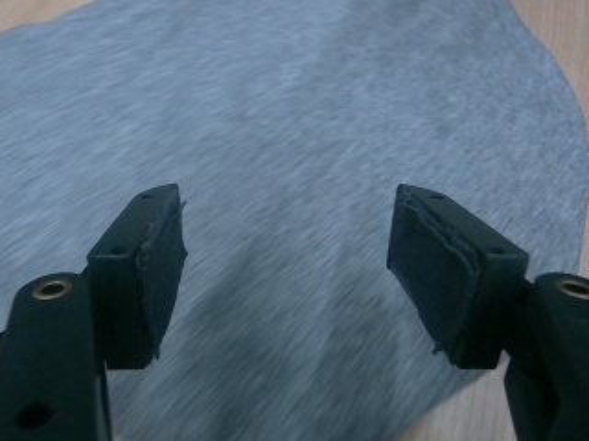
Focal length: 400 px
Operator: Estimate depth: the spot at (x=315, y=320).
Robot: 4.8 inches
Operator: Estimate depth: the spot at (x=227, y=361).
Robot: 4.5 inches
Operator: Estimate depth: the spot at (x=142, y=269).
Robot: 2.8 inches
Operator: Estimate depth: the spot at (x=98, y=201).
Robot: 5.4 inches
Operator: Estimate depth: the spot at (x=324, y=236).
Robot: 5.3 inches
Operator: Estimate depth: the spot at (x=402, y=35).
Robot: 7.1 inches
